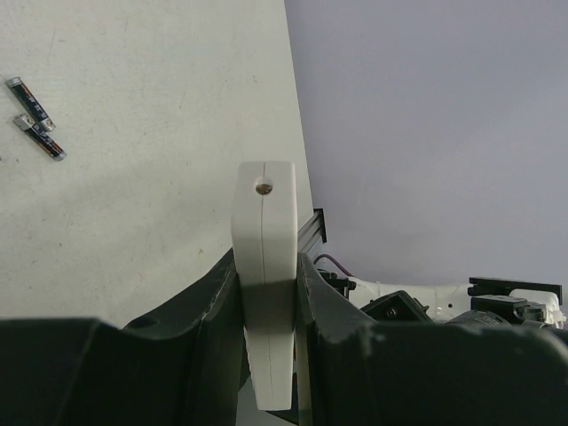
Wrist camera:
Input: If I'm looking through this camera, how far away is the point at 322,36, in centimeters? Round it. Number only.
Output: 73
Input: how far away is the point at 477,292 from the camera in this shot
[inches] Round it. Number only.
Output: 20
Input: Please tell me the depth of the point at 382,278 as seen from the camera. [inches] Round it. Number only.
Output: 35
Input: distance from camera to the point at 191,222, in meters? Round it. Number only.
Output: 0.44
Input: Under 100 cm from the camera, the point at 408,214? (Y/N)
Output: Y
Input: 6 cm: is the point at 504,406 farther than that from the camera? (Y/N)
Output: N
